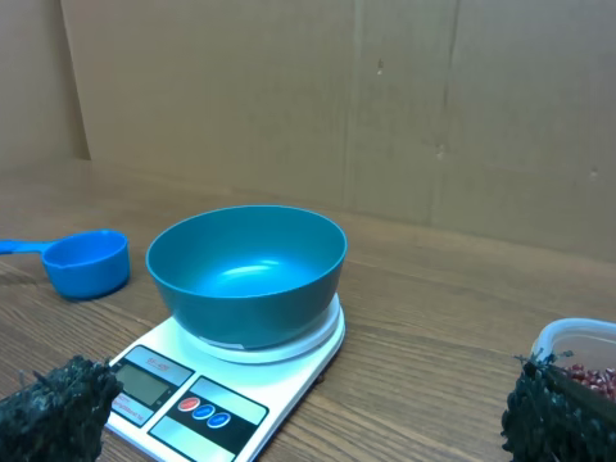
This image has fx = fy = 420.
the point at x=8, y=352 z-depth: 39 cm
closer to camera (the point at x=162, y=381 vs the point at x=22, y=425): The point at x=22, y=425
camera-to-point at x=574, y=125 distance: 50 cm
